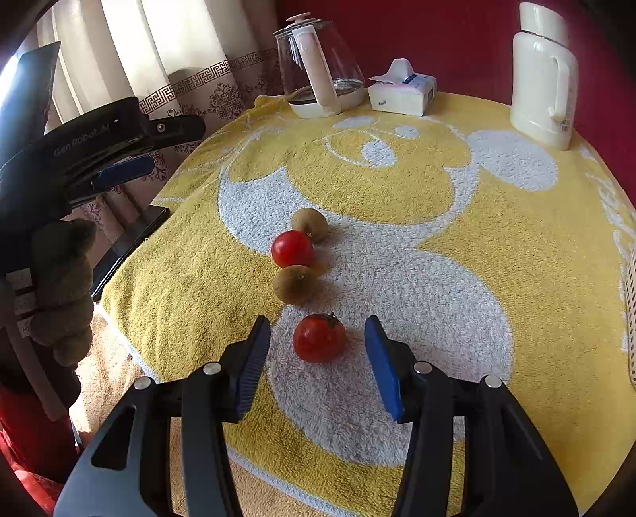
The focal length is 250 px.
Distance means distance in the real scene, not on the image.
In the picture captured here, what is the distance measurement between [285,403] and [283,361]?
2.7 cm

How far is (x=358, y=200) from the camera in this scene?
21.4 cm

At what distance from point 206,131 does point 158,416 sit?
2.792 ft

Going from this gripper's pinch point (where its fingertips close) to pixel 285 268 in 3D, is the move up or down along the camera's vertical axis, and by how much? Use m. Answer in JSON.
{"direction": "up", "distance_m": 0.031}

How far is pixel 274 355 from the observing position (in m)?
0.142

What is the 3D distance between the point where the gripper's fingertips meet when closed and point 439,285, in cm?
8.4

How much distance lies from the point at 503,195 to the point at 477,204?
0.037 m

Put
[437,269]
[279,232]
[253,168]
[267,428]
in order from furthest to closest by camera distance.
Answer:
[253,168] → [279,232] → [437,269] → [267,428]

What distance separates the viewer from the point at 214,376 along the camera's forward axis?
71mm

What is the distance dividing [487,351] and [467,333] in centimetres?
1.8

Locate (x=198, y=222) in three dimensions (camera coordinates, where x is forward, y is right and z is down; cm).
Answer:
(26.0, -13.5, -4.5)

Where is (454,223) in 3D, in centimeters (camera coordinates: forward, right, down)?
(17.1, 11.2, -3.0)

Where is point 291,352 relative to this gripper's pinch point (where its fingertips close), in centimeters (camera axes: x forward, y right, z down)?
(1.2, -1.5, 1.9)

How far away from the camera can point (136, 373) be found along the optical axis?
0.493 feet

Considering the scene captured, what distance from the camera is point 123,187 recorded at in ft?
1.391

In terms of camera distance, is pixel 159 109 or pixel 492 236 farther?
pixel 159 109

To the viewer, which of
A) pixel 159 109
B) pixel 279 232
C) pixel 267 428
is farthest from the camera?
pixel 159 109

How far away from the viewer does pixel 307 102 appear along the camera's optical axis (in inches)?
14.33

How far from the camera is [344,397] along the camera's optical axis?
116mm

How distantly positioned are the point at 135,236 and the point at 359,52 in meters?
0.970

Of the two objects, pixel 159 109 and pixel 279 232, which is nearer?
pixel 279 232

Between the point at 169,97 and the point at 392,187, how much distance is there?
0.611 meters

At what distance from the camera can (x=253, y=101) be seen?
2.513ft

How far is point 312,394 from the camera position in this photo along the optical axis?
120 mm

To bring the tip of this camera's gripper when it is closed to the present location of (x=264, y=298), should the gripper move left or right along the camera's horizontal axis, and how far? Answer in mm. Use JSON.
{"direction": "left", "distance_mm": 38}

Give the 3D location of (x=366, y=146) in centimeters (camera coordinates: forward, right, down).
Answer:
(26.9, 6.3, -13.9)

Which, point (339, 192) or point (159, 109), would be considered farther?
point (159, 109)
